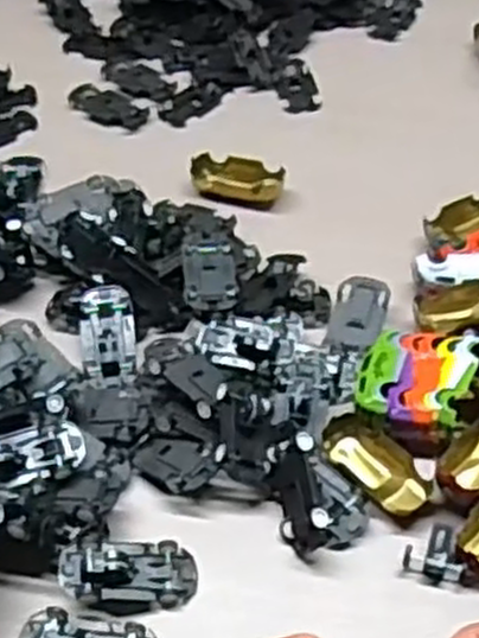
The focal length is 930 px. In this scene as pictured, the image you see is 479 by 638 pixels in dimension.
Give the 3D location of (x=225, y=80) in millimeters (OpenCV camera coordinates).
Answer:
(-10, -180, 739)

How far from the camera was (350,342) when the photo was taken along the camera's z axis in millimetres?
544

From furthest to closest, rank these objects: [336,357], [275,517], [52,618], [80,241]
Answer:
1. [80,241]
2. [336,357]
3. [275,517]
4. [52,618]

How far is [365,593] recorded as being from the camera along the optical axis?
0.444m

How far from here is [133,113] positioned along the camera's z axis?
0.714m

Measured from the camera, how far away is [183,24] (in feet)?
2.539

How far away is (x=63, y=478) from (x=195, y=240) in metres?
0.183

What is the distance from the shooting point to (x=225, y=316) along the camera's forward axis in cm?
54.4

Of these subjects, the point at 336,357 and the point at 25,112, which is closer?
the point at 336,357

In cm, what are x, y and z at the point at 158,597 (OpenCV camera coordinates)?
(-3.9, 13.4, 44.0)

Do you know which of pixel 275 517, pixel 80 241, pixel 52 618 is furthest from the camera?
pixel 80 241

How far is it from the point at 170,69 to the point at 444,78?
0.210 metres

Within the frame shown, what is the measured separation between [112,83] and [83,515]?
1.278ft

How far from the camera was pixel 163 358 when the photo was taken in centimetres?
51.9

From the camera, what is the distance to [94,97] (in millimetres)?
721

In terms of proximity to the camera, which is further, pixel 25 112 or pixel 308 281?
pixel 25 112

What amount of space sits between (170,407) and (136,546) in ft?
0.273

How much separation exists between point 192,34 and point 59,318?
31.1cm

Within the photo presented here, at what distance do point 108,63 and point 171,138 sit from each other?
0.103m

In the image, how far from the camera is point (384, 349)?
0.514 m

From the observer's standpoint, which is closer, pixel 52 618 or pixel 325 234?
pixel 52 618

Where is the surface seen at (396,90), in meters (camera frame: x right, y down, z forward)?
(0.119, -0.170, 0.729)

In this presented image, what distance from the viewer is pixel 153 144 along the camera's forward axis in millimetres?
694
